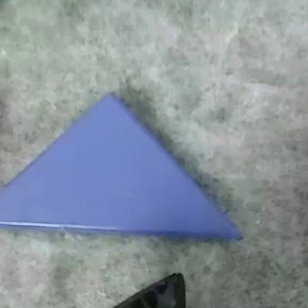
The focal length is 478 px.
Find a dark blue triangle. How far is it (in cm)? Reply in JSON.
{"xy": [104, 178], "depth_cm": 11.6}
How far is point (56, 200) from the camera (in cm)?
11.6
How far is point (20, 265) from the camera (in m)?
0.122
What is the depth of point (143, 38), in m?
0.119
